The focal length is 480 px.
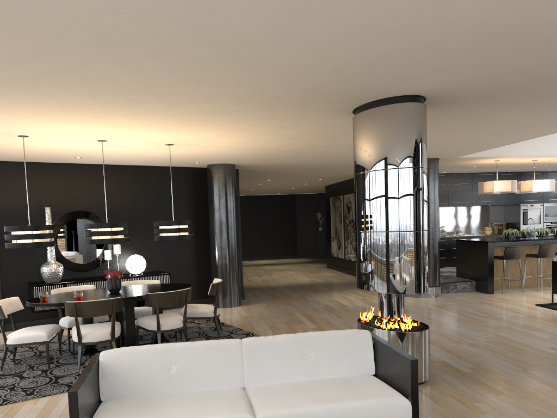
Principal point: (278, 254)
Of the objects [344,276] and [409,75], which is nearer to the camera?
[409,75]

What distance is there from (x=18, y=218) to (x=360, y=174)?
5863 mm

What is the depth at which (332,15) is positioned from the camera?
103 inches

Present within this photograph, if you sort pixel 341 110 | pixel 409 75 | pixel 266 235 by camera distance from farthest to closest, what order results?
pixel 266 235, pixel 341 110, pixel 409 75

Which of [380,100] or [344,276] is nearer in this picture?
[380,100]

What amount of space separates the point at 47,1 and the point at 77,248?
21.3ft

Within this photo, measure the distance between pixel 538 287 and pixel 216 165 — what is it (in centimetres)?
693

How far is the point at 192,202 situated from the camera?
943 cm

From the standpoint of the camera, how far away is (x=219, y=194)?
9.03m

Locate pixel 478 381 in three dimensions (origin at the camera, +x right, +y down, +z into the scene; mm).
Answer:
(1943, 1231, 4667)

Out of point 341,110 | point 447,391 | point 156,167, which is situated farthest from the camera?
point 156,167

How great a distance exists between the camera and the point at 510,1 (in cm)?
253

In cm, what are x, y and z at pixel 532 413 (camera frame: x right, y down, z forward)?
(206, 128, 388)

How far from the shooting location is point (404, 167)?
447cm

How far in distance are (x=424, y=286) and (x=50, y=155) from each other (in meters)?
5.82

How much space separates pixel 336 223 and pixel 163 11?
41.1 ft

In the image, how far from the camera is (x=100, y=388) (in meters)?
3.18

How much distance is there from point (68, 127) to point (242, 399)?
3818 mm

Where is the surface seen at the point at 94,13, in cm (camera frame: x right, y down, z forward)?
(-96, -126, 250)

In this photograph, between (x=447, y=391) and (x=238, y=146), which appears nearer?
(x=447, y=391)

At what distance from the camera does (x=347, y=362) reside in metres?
3.47

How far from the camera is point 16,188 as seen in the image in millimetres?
7768

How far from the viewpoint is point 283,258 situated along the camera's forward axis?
20.4 metres
